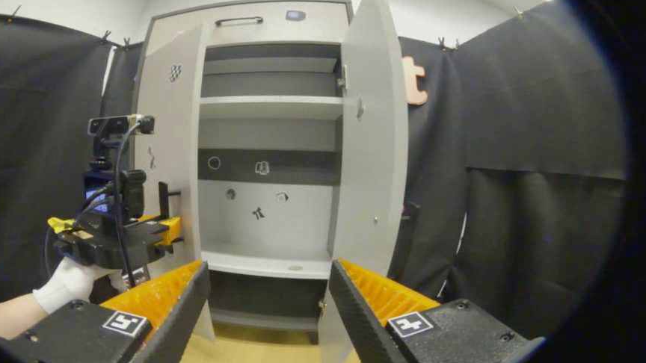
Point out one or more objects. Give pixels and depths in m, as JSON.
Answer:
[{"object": "cabinet", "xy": [271, 18], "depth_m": 0.394}]

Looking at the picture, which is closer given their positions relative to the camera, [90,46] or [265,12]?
[265,12]

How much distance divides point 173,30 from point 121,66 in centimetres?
84.6

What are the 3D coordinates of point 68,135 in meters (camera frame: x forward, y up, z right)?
(0.588, 0.232, -1.116)

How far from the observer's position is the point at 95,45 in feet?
1.992

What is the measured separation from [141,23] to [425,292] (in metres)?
2.436

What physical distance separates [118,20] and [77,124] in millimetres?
825

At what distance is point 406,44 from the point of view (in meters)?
0.952

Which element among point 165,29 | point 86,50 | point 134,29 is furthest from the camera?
point 134,29

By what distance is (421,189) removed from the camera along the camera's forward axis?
3.207ft

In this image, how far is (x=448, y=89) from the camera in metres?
0.966

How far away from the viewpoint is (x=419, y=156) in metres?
0.966

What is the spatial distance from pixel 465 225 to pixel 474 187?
0.653 ft

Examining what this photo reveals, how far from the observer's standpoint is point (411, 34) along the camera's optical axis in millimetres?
970

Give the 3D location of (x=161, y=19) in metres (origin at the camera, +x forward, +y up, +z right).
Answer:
(0.336, 0.440, -0.347)

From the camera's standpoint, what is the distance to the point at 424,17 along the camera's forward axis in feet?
3.194

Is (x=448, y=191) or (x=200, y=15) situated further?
(x=448, y=191)

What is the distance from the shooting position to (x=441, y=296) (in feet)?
3.354
